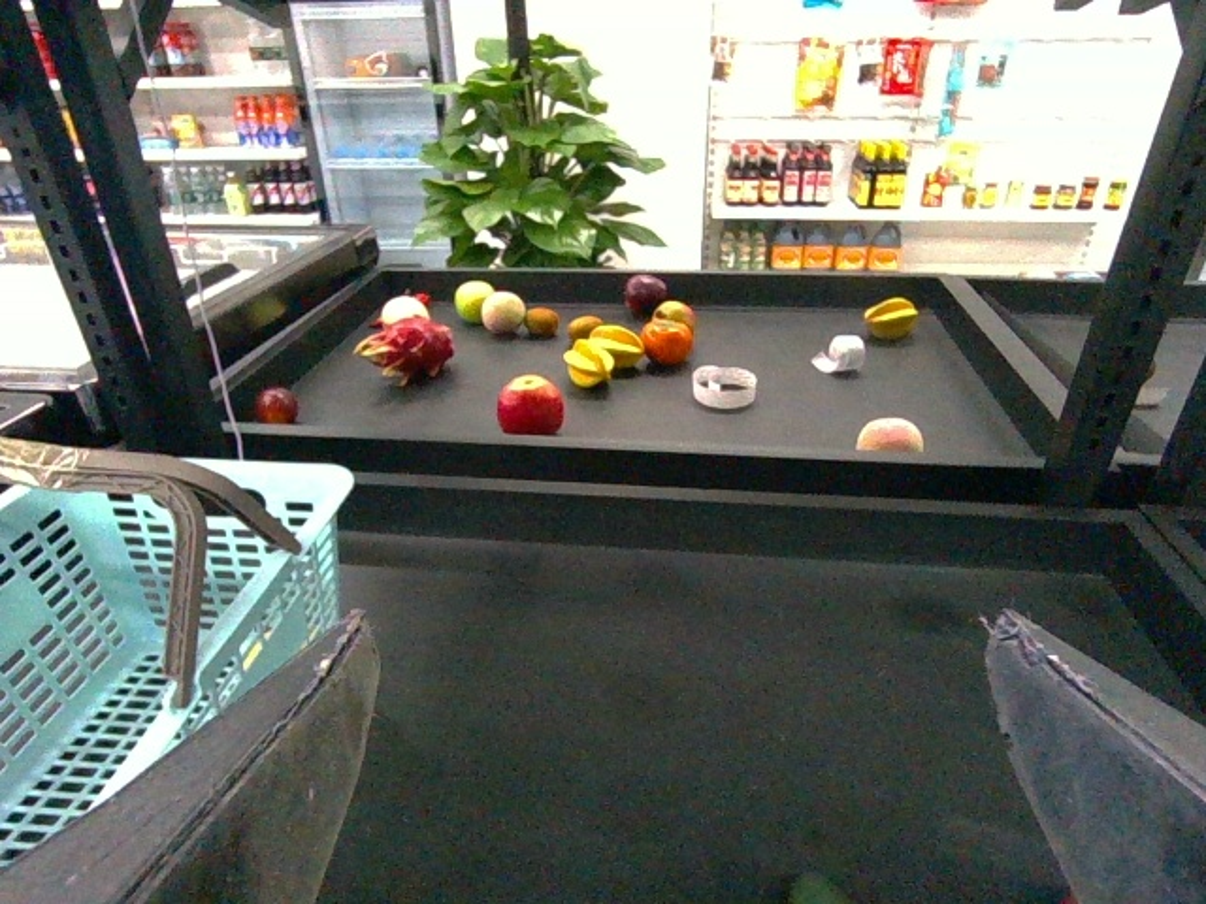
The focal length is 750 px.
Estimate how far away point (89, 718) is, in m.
0.66
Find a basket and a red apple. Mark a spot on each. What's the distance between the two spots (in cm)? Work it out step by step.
Basket: at (89, 714), depth ≈ 66.3 cm
Red apple: at (530, 400), depth ≈ 104.4 cm
Offset in the image plane ≈ 47.4 cm
Depth offset = 104.4 - 66.3 = 38.1 cm
Total distance = √(offset in the image plane² + depth offset²) = √(47.4² + 38.1²) = 60.8 cm
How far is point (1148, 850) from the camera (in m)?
0.07
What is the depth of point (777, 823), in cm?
56.4
